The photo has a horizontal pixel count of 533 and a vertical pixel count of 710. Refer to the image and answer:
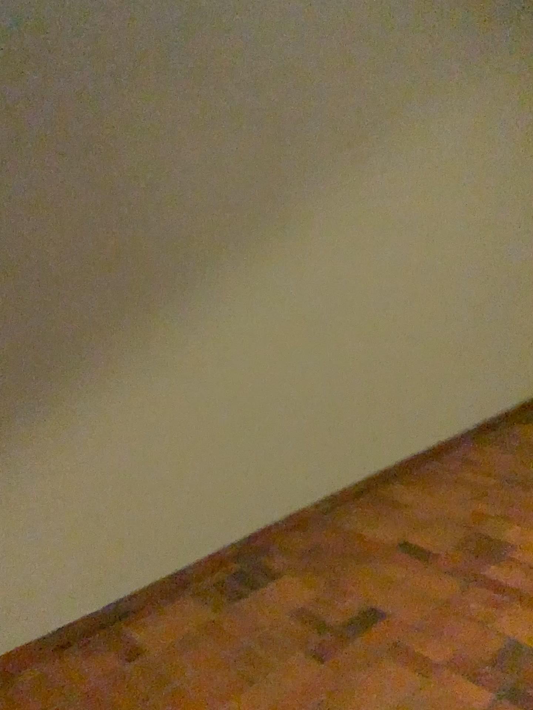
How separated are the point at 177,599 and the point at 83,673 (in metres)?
0.50

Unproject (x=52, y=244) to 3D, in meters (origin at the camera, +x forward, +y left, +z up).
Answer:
(2.14, 0.77, 0.38)

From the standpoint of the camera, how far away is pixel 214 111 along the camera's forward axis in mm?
2545

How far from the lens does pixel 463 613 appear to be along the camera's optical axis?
238 cm

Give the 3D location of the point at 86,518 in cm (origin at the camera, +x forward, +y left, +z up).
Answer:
(236, 72, -69)

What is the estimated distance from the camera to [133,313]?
2.39 meters

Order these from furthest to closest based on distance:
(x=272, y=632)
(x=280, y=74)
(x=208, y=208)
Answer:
(x=280, y=74) → (x=208, y=208) → (x=272, y=632)

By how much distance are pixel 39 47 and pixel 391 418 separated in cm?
273

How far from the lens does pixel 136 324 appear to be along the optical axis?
2404 mm

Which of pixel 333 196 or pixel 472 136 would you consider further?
pixel 472 136

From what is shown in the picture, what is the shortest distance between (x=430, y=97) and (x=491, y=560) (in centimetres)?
258

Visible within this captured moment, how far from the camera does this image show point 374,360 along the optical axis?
3.47 m

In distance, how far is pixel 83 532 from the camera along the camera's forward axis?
2352 mm

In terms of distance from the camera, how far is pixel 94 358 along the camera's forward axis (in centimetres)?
230

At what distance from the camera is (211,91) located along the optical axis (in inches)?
99.6

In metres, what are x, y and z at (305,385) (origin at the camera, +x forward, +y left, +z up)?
(3.10, -0.21, -0.20)

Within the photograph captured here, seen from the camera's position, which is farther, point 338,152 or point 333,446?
point 333,446

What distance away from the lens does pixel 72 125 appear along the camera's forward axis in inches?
83.9

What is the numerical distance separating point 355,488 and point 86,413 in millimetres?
1813

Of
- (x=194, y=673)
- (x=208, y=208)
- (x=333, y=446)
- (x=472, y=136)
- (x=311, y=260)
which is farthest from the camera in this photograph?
(x=472, y=136)

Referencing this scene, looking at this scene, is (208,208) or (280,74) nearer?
(208,208)

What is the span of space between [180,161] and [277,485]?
5.51 ft

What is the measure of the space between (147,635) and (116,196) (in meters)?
1.74
